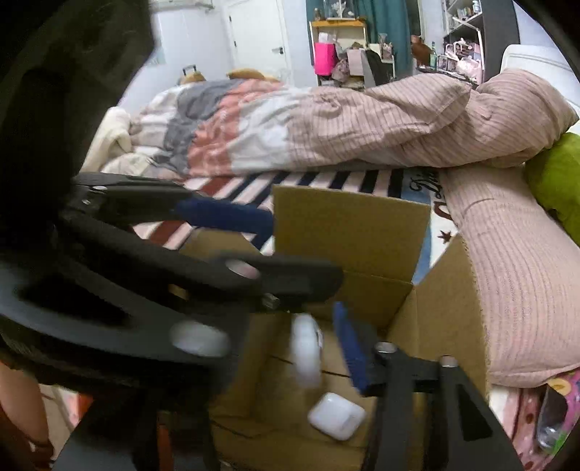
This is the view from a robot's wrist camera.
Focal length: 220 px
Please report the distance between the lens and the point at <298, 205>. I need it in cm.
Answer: It's 18.1 cm away.
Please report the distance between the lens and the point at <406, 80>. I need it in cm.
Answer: It's 35.7 cm away.
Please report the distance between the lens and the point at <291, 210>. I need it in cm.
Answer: It's 18.6 cm away.
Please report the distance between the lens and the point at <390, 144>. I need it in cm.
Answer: It's 37.8 cm away.
